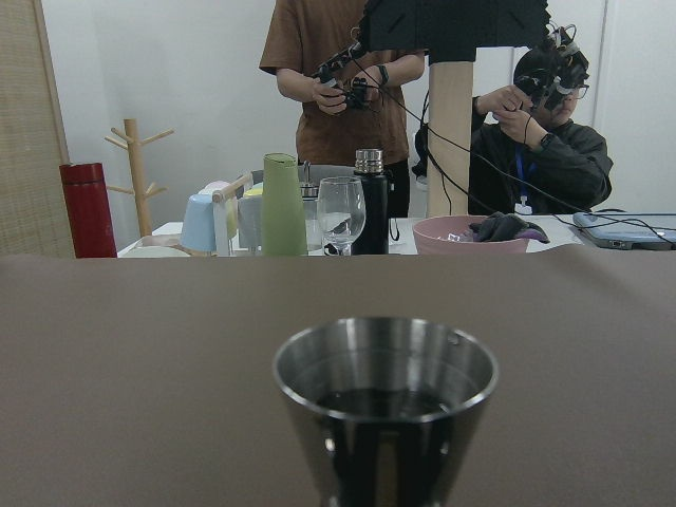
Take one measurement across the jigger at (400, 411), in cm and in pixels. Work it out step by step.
Actual span ≈ 6.7 cm
Opposite edges: (289, 411), (481, 411)
Apparent span = 481 − 289 = 192 px
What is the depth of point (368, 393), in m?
0.21
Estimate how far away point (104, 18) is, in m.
2.30
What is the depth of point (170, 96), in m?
2.42
